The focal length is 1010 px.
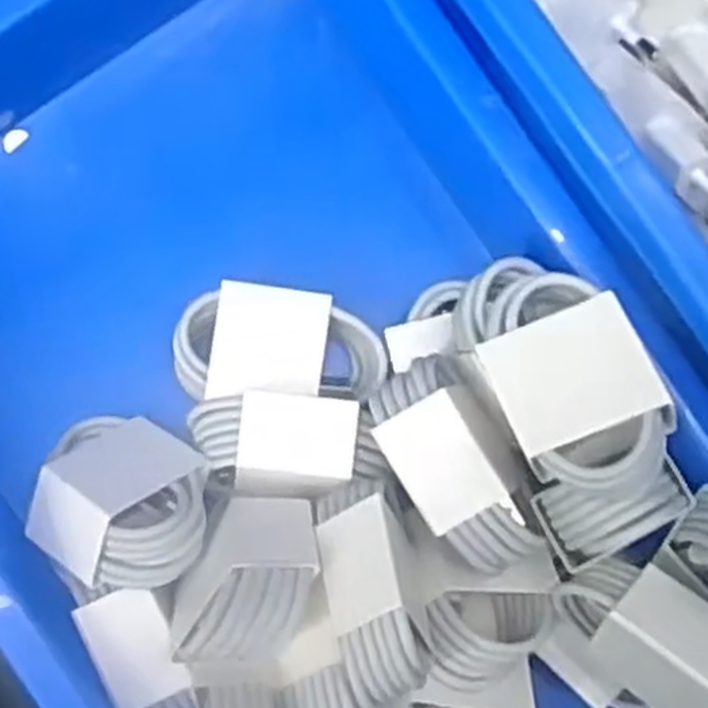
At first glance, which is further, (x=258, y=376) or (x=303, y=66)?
(x=303, y=66)

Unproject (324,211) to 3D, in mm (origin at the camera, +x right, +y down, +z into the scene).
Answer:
(-11, -50, 361)

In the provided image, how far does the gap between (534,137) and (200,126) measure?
12.3 cm

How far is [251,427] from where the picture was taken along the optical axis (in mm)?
305

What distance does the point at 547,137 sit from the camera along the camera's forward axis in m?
0.293

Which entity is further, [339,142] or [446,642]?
[339,142]

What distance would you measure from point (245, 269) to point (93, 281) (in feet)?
0.176

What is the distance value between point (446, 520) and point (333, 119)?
150 mm

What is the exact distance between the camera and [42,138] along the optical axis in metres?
0.346

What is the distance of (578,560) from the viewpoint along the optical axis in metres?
0.294

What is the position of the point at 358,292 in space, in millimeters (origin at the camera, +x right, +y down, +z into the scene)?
(1, -21, 361)

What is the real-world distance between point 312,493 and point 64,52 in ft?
0.562

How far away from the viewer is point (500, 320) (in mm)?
283

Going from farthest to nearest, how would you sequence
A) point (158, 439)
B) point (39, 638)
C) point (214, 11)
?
point (214, 11) → point (158, 439) → point (39, 638)

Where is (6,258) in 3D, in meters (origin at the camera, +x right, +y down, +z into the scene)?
(-0.119, -0.033, 0.343)

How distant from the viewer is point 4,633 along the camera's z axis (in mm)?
273

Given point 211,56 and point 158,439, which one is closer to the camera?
point 158,439

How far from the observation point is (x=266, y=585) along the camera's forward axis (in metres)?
0.273

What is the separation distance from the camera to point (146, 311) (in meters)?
0.362

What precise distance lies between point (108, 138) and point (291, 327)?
0.098m

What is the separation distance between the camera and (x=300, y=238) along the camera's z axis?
14.30 inches

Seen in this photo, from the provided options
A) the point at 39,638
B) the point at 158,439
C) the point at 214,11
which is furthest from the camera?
the point at 214,11

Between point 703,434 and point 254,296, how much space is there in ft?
0.461
